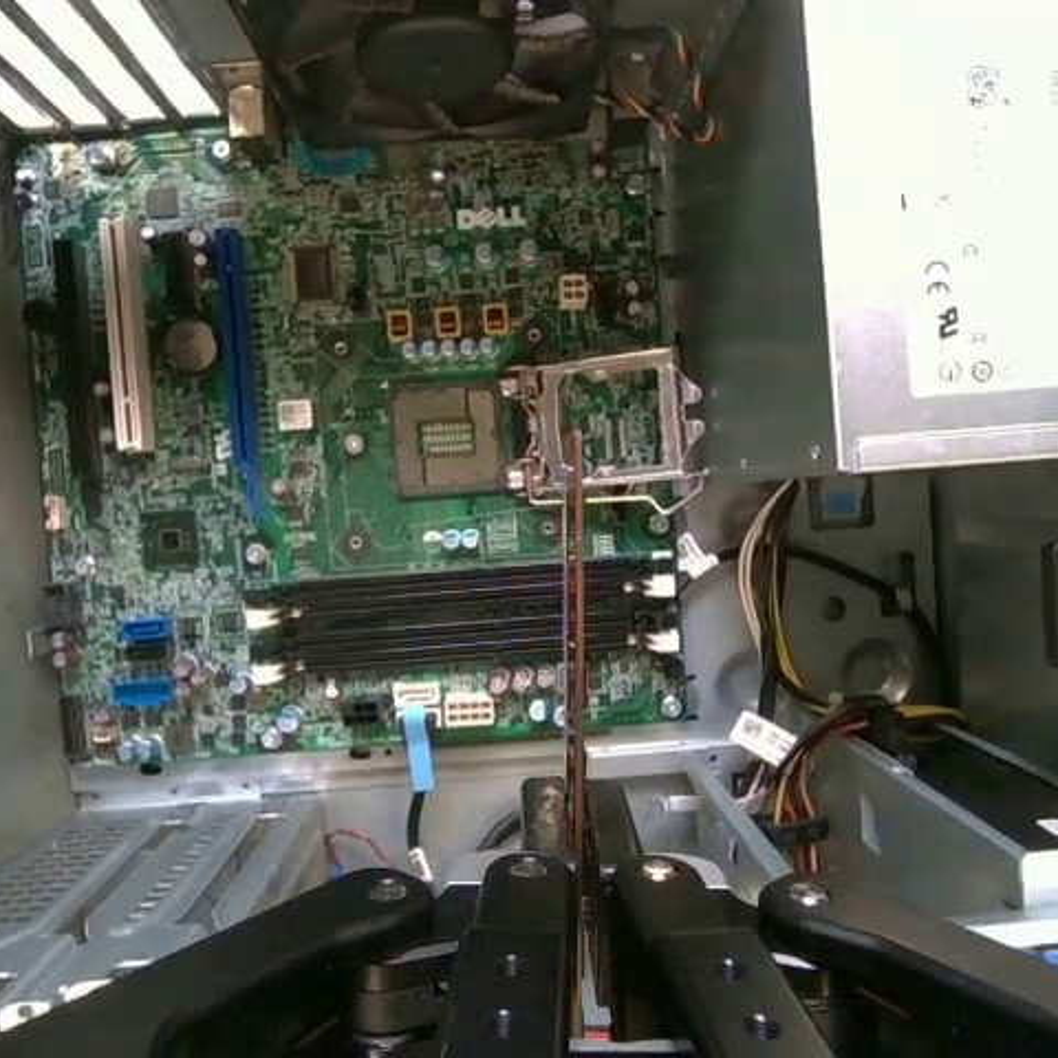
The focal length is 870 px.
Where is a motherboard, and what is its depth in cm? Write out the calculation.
Pixel: (318, 369)
Edge pixels: (42, 450), (697, 428)
Size in the image = √((697 − 42)² + (450 − 428)²) = 655 px
True size ≈ 25.0 cm
Depth = focal length × true size / size in the image = 870 × 25.0 / 655 = 33.2 cm
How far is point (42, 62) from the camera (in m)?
0.284
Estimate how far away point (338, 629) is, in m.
0.336
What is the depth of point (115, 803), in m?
0.351
